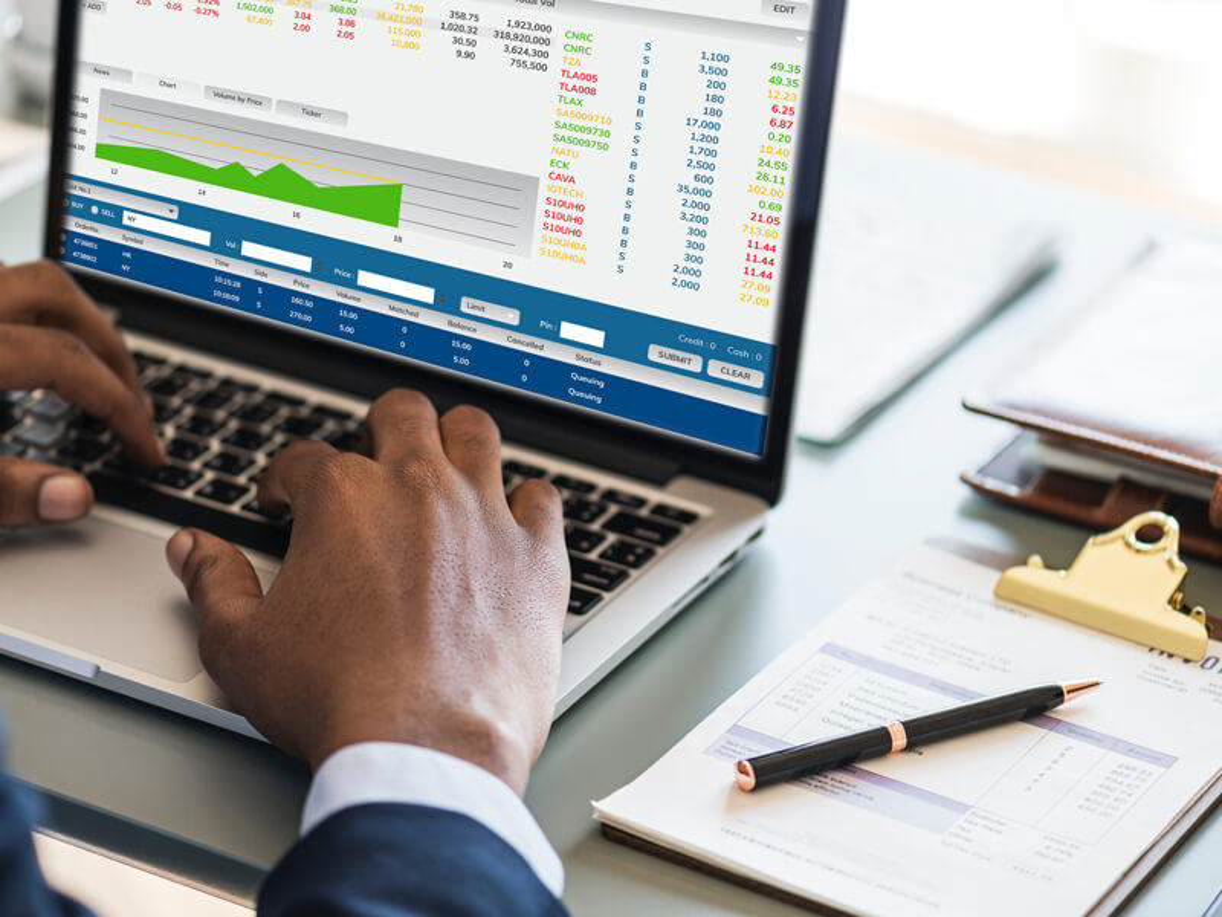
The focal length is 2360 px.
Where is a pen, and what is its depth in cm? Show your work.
Location: (903, 735)
Endpoints: (735, 778), (1099, 683)
Apparent size = √((1099 − 735)² + (778 − 683)²) = 376 px
True size ≈ 12.6 cm
Depth = focal length × true size ÷ apparent size = 2360 × 12.6 ÷ 376 = 79.1 cm
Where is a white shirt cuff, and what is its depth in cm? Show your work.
Location: (429, 790)
Endpoints: (323, 763), (555, 852)
Apparent size = √((555 − 323)² + (852 − 763)²) = 248 px
True size ≈ 7.6 cm
Depth = focal length × true size ÷ apparent size = 2360 × 7.6 ÷ 248 = 72.3 cm
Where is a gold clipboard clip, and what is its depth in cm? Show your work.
Location: (1118, 589)
Endpoints: (1002, 573), (1204, 610)
Apparent size = √((1204 − 1002)² + (610 − 573)²) = 205 px
True size ≈ 7.7 cm
Depth = focal length × true size ÷ apparent size = 2360 × 7.7 ÷ 205 = 88.6 cm
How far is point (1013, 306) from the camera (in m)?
1.176
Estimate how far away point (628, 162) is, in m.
0.903
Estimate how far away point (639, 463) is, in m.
0.942
